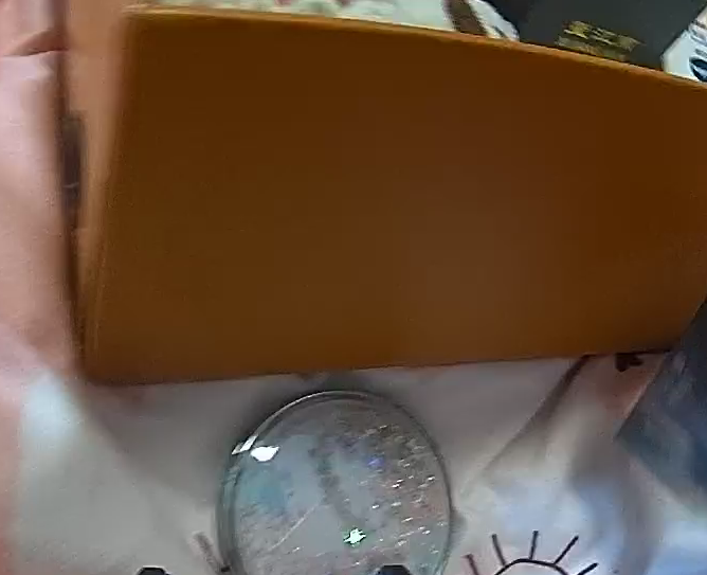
Need depth of pixel x=132, y=151 from the camera. (Unit: cm) No need to be exact. Number only.
11
Find the orange box and give the pixel. Answer "NOT_FOUND" if you can't see it.
x=486, y=219
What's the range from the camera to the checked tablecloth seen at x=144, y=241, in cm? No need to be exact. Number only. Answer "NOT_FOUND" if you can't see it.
NOT_FOUND
How far into the scene is pixel x=243, y=344, counting from the camera, in cm? No need to be exact. Number only.
17
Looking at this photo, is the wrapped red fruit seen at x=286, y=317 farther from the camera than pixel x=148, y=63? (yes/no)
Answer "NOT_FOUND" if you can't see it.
NOT_FOUND
